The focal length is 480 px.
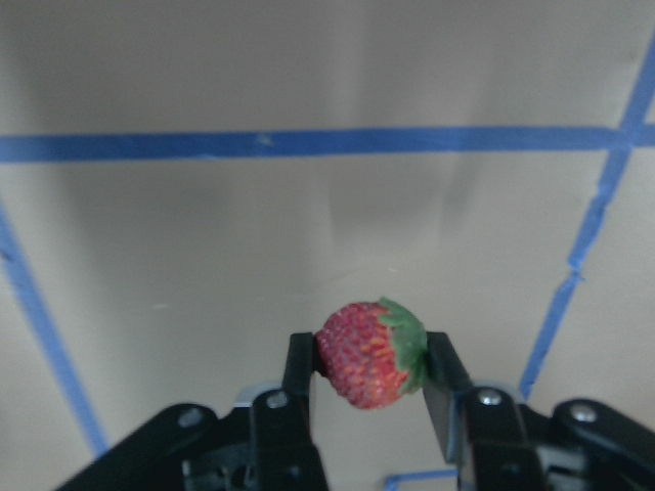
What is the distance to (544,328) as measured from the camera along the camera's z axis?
0.800 ft

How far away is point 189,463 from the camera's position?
0.096 m

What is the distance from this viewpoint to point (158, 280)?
0.646 ft

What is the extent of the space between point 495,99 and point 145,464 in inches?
5.98

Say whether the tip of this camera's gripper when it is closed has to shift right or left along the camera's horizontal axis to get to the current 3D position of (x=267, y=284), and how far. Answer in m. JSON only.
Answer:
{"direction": "left", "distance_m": 0.040}

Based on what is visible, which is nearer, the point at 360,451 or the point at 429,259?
the point at 429,259

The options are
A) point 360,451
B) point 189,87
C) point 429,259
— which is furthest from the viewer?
point 360,451

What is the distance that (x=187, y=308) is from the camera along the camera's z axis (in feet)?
0.681

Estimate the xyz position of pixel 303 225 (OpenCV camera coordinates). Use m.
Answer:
(-0.013, -0.007, 0.189)

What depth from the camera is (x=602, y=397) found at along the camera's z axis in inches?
11.36

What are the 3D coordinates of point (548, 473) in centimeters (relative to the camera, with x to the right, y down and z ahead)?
(4.4, 4.8, 9.9)

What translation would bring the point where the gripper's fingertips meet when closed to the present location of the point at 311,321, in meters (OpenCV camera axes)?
(-0.022, -0.003, 0.062)

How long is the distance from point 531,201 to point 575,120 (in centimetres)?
3.5

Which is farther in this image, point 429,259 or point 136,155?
point 429,259

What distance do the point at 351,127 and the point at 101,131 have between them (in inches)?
3.29

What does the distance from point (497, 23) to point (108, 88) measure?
0.411ft

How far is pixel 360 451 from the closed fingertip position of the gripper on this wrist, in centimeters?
15.8

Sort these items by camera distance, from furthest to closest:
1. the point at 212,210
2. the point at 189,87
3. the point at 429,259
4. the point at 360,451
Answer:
the point at 360,451
the point at 429,259
the point at 212,210
the point at 189,87

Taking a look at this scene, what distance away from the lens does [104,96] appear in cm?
15.1

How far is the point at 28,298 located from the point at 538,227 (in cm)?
21.5

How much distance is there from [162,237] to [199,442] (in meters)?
0.105

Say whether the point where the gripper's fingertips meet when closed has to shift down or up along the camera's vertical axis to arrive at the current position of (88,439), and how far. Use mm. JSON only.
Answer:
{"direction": "down", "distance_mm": 65}

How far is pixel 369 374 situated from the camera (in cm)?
13.0

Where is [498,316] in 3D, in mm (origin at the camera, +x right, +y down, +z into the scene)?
(80, 35, 234)

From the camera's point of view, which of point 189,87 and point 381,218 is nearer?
point 189,87

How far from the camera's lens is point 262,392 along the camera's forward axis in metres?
0.113

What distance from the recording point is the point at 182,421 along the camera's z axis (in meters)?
0.101
